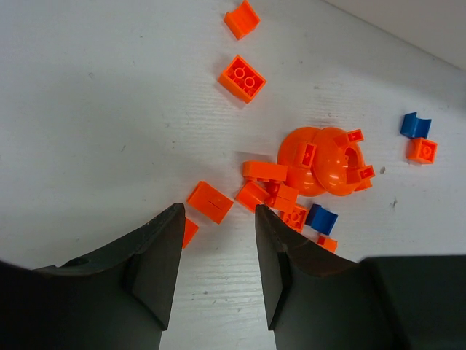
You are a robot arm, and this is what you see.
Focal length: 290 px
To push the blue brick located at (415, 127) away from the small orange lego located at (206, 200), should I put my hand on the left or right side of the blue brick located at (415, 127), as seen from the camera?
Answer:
left
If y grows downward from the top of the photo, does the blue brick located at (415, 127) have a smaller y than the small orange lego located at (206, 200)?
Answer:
yes
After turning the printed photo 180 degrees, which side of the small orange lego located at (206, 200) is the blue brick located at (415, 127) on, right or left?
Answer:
left
